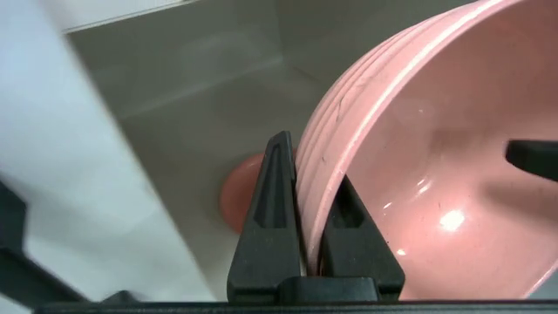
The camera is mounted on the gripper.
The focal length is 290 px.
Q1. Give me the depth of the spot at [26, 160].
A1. About 0.082 m

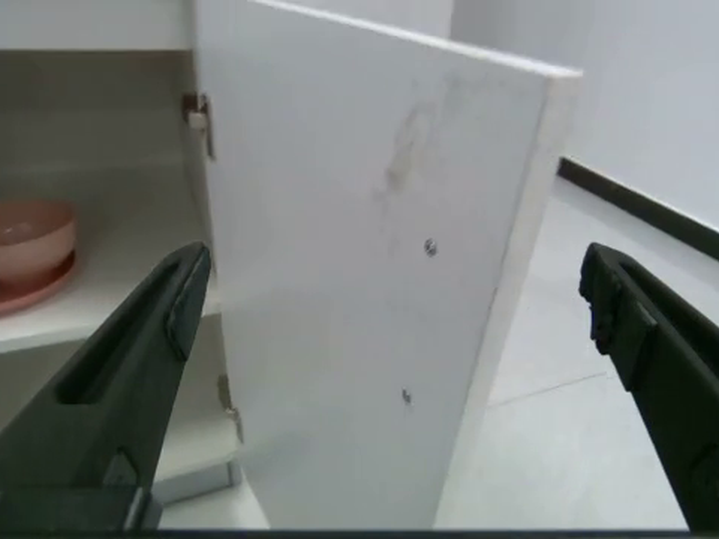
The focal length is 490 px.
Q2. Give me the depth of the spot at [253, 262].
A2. About 0.435 m

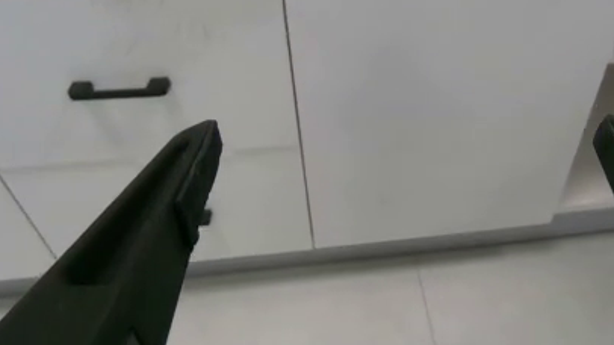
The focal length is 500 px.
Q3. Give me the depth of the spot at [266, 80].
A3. About 0.550 m

